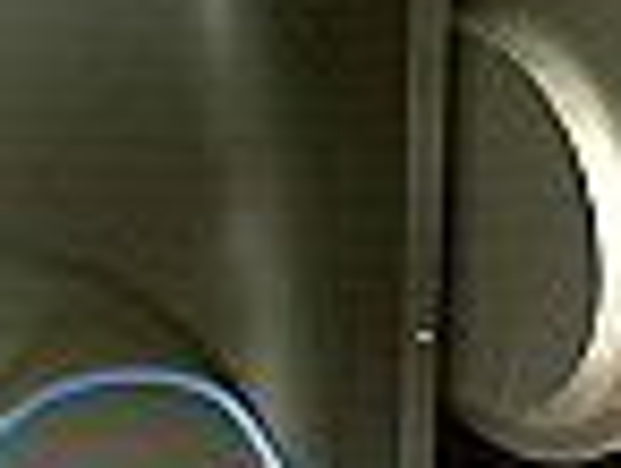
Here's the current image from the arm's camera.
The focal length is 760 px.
Range to the surface at (267,89)? [cm] A rough figure will do. Just the number.
19
Distance from the surface at (46,268) to the surface at (140,165)? [cm] A rough figure will do. Just the number.
3
Could you estimate how far the surface at (46,268) is from the camera? [cm] A rough figure will do. Just the number.
18
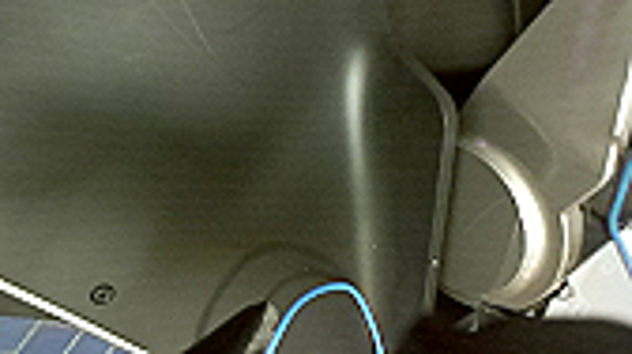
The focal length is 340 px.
Range to the surface at (554,54)? [cm] A rough figure will do. Just the number.
15
Distance from the surface at (344,167) to the surface at (517,133)? [cm] A rough figure will do. Just the number.
9
Could you estimate how far the surface at (344,167) is from the camera? [cm] A rough figure will do. Just the number.
20
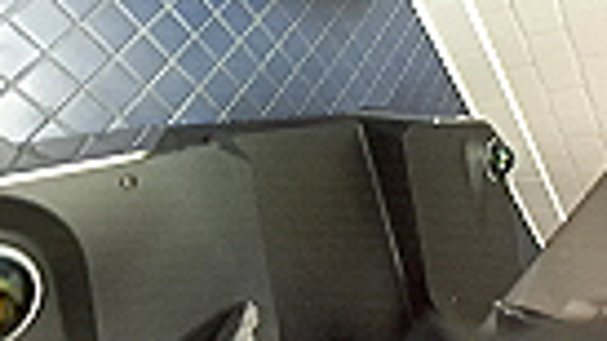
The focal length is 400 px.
Range to the surface at (392,329)? [cm] A rough figure will do. Just the number.
42
Distance from the surface at (392,329) to the surface at (547,37)? [cm] A rough figure will do. Just the number.
71
Could you estimate how far the surface at (55,179) is from the camera? [cm] A rough figure will do. Just the number.
22
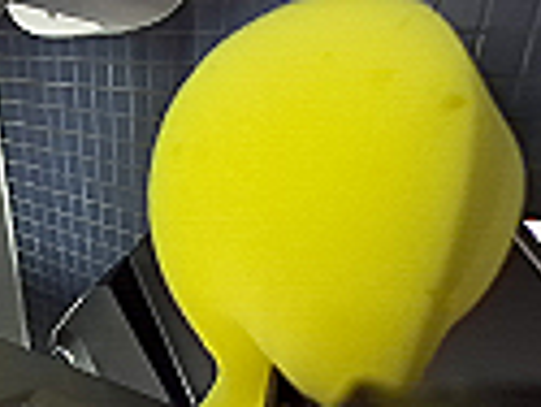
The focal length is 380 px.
Range to the surface at (84,132)? [cm] A rough figure will do. Just the number.
82
Distance from the surface at (101,348) to the surface at (15,175)? [cm] A rough figure will do. Just the number.
69
Could you estimate how far the surface at (58,171) is from the camera? [cm] A rough figure will do. Just the number.
89
